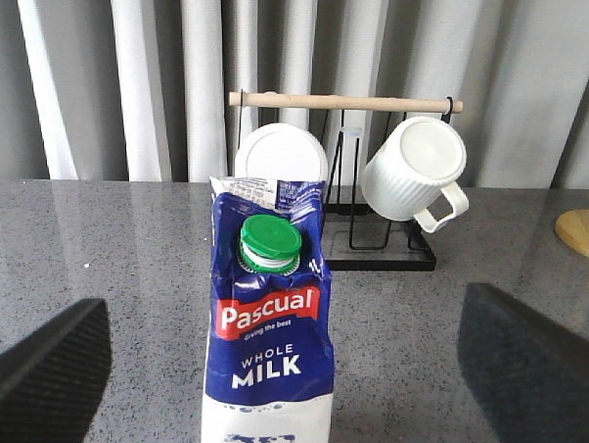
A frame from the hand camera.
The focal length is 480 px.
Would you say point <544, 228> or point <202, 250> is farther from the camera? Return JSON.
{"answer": "point <544, 228>"}
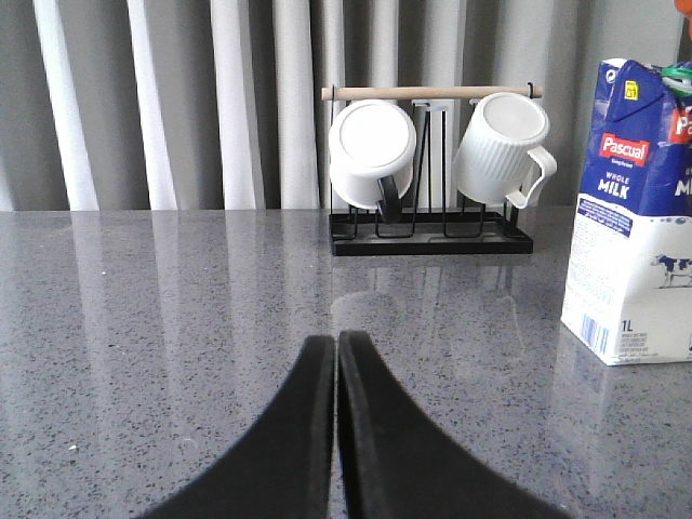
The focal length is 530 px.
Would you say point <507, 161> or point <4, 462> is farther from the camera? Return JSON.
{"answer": "point <507, 161>"}
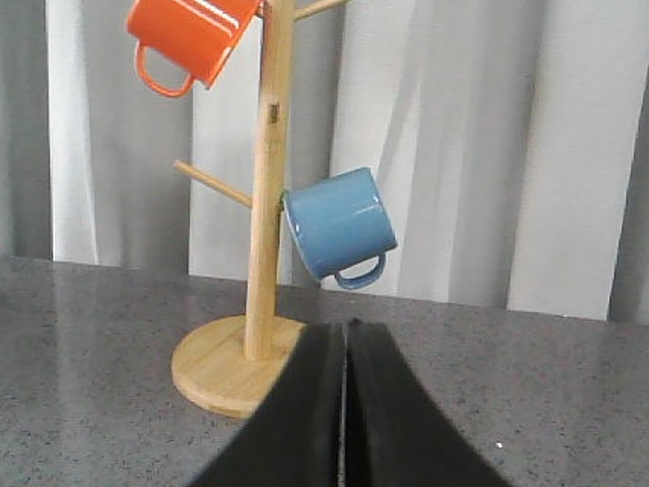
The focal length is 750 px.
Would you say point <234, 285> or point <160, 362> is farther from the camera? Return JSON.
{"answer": "point <234, 285>"}
